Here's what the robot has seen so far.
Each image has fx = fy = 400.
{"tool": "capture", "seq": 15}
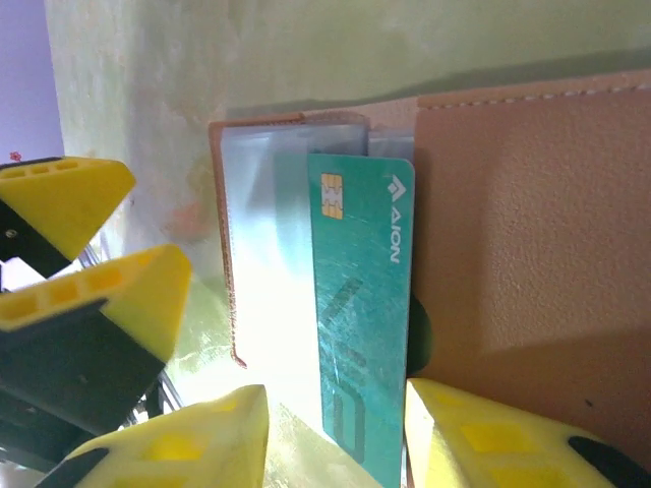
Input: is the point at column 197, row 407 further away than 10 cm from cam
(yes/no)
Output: No.
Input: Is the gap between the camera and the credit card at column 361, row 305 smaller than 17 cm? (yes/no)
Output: Yes.
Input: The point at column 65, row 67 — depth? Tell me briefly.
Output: 40.7 cm, roughly.
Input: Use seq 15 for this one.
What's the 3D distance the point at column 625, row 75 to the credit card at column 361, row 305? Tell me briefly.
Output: Close to 7.0 cm.
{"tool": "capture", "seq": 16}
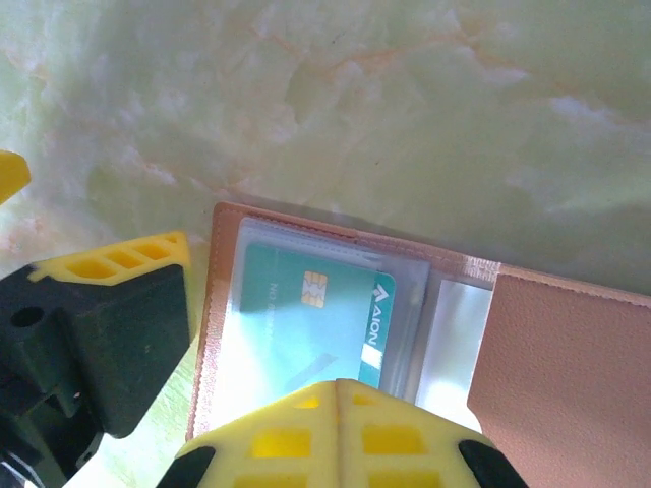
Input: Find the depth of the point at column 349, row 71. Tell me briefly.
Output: 13.0 cm or so.
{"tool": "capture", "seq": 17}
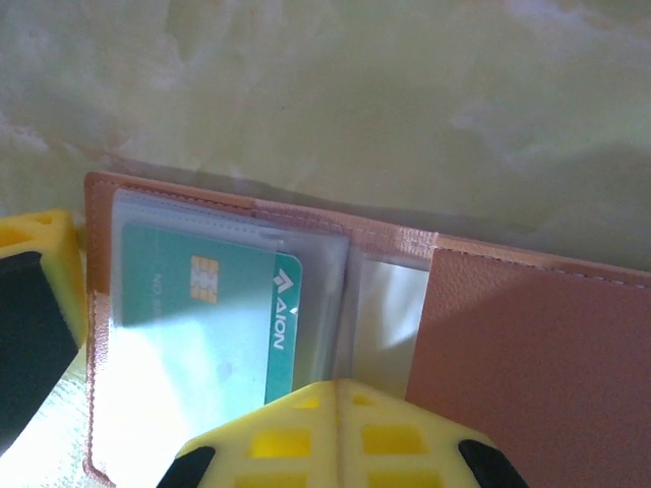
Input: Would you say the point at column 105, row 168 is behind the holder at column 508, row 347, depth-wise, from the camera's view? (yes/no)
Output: Yes.
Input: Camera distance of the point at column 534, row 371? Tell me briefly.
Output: It's roughly 8.0 cm from the lens.
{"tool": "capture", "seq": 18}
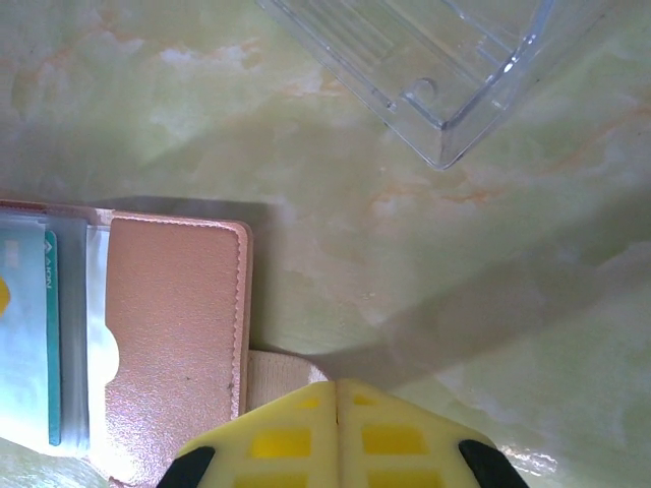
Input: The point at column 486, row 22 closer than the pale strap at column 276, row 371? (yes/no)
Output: Yes.
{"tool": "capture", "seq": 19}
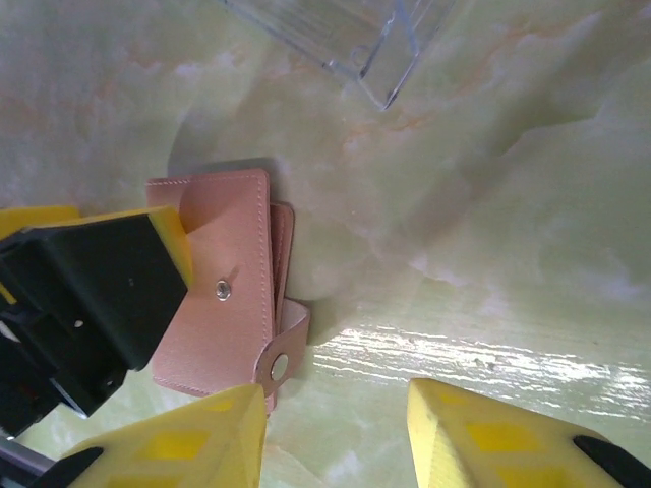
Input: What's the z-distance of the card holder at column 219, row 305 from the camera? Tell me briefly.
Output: I'd estimate 18.2 cm.
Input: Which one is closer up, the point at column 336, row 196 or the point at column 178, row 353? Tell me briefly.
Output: The point at column 336, row 196, it seems.
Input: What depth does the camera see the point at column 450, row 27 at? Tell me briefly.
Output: The point at column 450, row 27 sits about 13.1 cm away.
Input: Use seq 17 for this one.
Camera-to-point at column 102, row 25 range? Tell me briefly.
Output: I'd say 11.4 cm.
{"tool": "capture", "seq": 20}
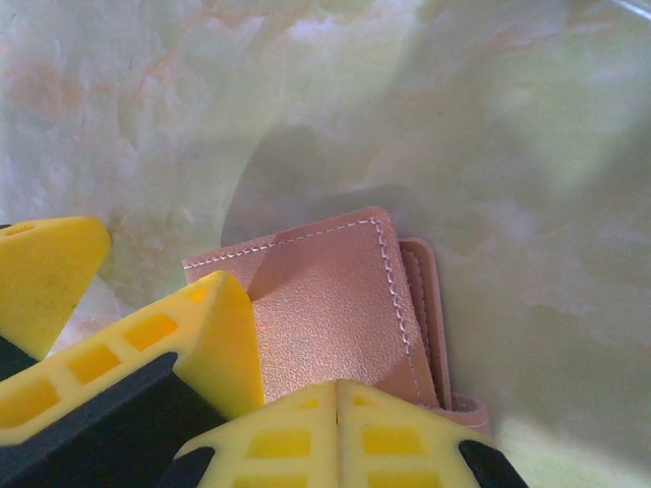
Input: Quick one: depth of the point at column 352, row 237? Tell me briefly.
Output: Close to 9.7 cm.
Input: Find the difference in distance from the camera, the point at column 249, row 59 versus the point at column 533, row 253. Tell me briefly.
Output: 2.7 cm more distance.
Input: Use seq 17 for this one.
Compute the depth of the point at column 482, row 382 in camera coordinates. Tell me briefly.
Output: Roughly 8.4 cm from the viewpoint.
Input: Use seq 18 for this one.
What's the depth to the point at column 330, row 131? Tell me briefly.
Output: The point at column 330, row 131 sits about 11.8 cm away.
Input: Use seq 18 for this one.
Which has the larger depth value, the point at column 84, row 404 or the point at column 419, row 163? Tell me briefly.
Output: The point at column 84, row 404 is farther.
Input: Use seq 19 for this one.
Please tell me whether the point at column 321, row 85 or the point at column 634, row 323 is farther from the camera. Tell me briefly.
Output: The point at column 321, row 85, it's more distant.
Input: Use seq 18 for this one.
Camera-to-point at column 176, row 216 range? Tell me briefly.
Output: Its depth is about 14.1 cm.
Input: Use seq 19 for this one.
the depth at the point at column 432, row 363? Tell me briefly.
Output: Estimated at 15.2 cm.
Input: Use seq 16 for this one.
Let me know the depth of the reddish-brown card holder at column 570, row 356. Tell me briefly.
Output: Around 10.8 cm.
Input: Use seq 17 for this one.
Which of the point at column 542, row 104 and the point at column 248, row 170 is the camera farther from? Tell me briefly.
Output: Probably the point at column 248, row 170.
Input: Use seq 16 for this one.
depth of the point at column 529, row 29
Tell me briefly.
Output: Roughly 10.7 cm.
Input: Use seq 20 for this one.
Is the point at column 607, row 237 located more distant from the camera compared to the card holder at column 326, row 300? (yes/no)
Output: No.
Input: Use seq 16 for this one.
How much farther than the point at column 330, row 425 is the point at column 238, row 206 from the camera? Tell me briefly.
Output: 8.3 cm, approximately.
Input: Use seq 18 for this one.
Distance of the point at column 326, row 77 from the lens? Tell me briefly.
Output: About 11.8 cm from the camera.
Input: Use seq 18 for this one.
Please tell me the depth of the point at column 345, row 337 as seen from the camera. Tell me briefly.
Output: The depth is 12.0 cm.
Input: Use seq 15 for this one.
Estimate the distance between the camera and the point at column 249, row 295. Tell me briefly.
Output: 15.6 cm.
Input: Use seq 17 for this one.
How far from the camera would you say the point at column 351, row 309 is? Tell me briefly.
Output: 9.4 cm.
